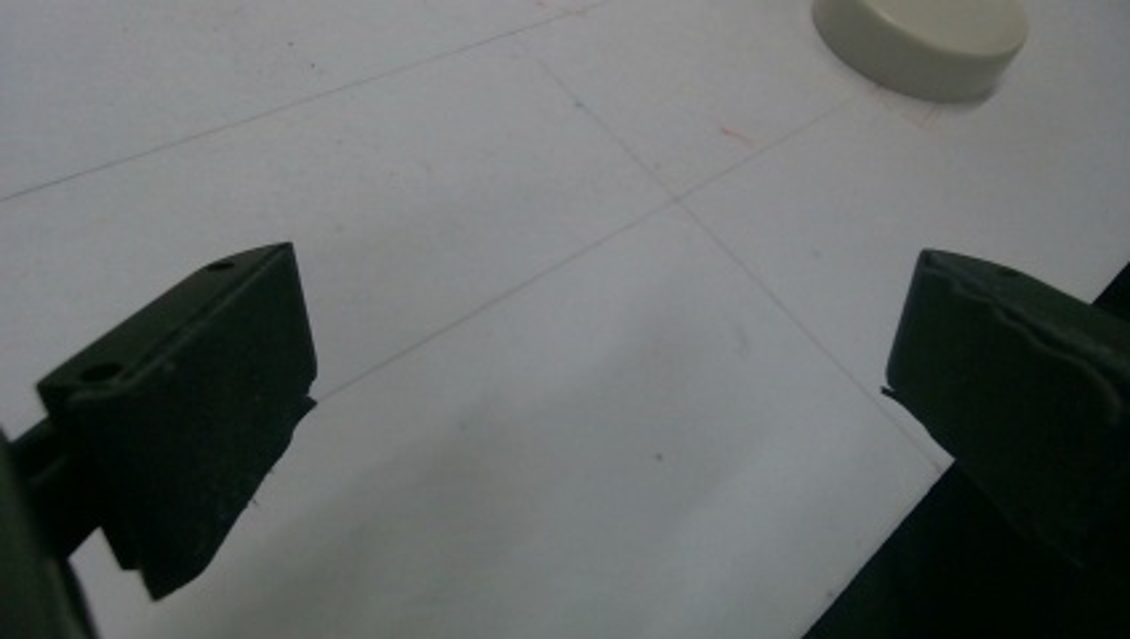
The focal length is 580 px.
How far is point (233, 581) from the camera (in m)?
0.11
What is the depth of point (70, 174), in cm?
15.4
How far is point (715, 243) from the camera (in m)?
0.18
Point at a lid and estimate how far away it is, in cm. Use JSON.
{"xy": [923, 43], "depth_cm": 22.1}
